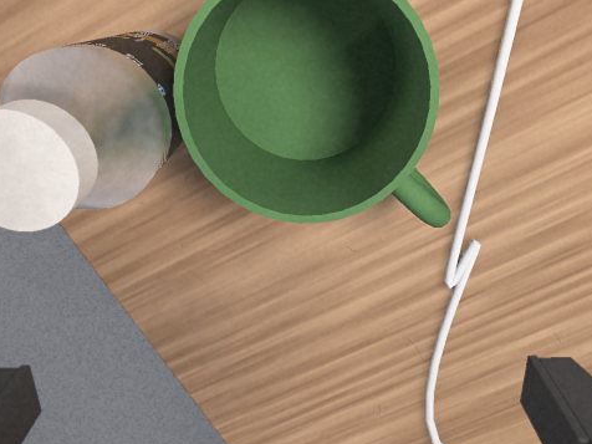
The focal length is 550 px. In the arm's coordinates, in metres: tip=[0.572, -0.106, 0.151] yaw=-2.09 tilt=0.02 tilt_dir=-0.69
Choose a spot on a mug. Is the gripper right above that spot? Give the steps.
Mug: pixel (310, 98)
Going straight down, the gripper lands at: (292, 171)
Gap right in the image ≈ 0.010 m
Gap up in the image ≈ 0.035 m
Image right, in the arm's axes = (cos(yaw), sin(yaw)) = (cos(-2.09), sin(-2.09)) = (-0.496, -0.868)
Image up, in the arm's axes = (-sin(yaw), cos(yaw)) = (0.868, -0.496)
Move = gap right * image right + gap up * image up = 0.010 * (-0.496, -0.868) + 0.035 * (0.868, -0.496) = (0.025, -0.026) m
Target = tip + move = (0.572, -0.106) + (0.025, -0.026) = (0.597, -0.132) m
Distance to move = sqrt(0.025^2 + (-0.026)^2) = 0.036 m
Lined up (within 0.02 m)? 0.036 >= 0.02, so no
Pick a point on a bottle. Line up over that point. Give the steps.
Bottle: pixel (83, 127)
Going straight down, the gripper lands at: (292, 171)
Gap right in the image ≈ -0.050 m
Gap up in the image ≈ 0.049 m
Image right, in the arm's axes = (cos(yaw), sin(yaw)) = (cos(-2.09), sin(-2.09)) = (-0.496, -0.868)
Image up, in the arm's axes = (-sin(yaw), cos(yaw)) = (0.868, -0.496)
Move = gap right * image right + gap up * image up = -0.050 * (-0.496, -0.868) + 0.049 * (0.868, -0.496) = (0.067, 0.019) m
Target = tip + move = (0.572, -0.106) + (0.067, 0.019) = (0.639, -0.087) m
Distance to move = sqrt(0.067^2 + 0.019^2) = 0.070 m
Lined up before the move (within 0.02 m)? 0.070 >= 0.02, so no
